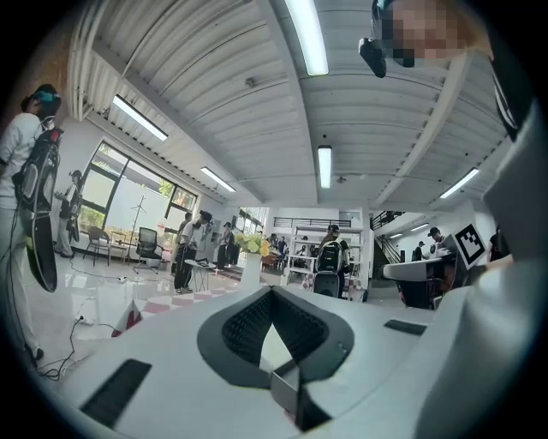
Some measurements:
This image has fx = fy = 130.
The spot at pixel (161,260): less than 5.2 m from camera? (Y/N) Y.
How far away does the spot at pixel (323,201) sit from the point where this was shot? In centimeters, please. ~409.1 cm.
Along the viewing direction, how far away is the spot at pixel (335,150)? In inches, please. ~84.7 in.
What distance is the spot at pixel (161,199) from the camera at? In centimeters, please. ~322.9 cm.
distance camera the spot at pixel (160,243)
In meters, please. ~2.898 m.
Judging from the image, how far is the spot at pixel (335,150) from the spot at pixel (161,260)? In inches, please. ~180.2 in.
